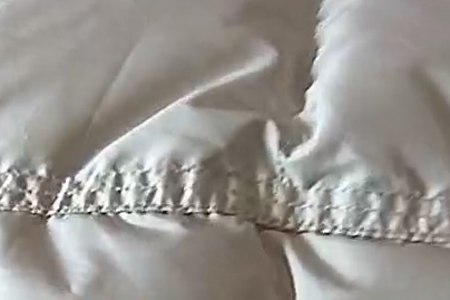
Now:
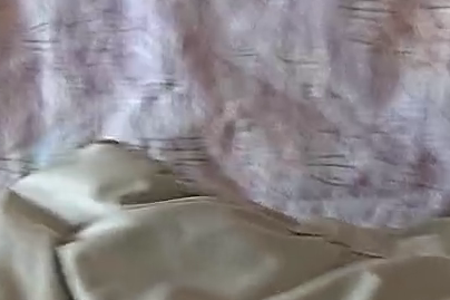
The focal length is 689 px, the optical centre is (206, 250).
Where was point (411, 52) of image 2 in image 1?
out of view
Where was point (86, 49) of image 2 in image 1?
out of view
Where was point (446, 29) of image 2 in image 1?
out of view
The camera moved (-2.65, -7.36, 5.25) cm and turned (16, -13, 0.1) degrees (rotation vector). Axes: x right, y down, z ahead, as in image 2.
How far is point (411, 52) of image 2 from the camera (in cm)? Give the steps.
Match in image 1: out of view, so can't triangulate
Estimated depth ≈ 21.7 cm
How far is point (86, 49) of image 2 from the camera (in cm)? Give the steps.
Match in image 1: out of view, so can't triangulate
Estimated depth ≈ 24.0 cm
